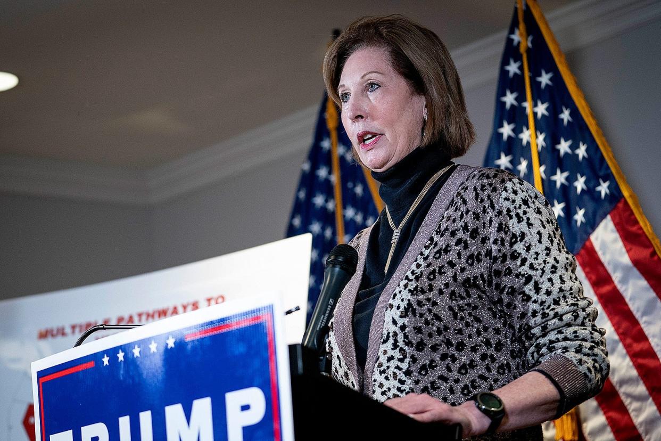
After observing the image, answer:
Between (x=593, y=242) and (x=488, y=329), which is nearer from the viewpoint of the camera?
(x=488, y=329)

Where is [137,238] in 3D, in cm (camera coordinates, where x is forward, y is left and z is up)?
(594, 151, -14)

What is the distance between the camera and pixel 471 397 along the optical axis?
3.78 ft

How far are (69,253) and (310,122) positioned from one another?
204cm

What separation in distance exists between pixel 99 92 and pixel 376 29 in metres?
3.15

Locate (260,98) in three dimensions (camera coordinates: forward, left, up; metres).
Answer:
(4.69, 0.43, 0.75)

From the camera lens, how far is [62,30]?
3.72 m

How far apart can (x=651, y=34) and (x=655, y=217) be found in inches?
35.1

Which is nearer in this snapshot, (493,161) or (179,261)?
(493,161)

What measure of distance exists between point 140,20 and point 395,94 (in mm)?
2493

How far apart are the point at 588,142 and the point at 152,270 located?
12.2 ft

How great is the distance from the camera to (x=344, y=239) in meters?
4.02

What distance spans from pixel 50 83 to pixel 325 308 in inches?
145

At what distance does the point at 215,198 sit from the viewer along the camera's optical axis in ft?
18.4

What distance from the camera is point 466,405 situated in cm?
100

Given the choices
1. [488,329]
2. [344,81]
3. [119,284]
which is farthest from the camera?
[119,284]

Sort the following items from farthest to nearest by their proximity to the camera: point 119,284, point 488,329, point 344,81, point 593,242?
point 119,284
point 593,242
point 344,81
point 488,329

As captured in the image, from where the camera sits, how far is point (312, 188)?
420 cm

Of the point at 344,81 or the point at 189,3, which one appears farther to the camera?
the point at 189,3

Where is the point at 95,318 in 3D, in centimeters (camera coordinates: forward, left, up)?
(401, 124, -52)

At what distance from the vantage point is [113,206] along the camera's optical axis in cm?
586

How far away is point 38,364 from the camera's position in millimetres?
1229

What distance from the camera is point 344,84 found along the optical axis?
1618 millimetres
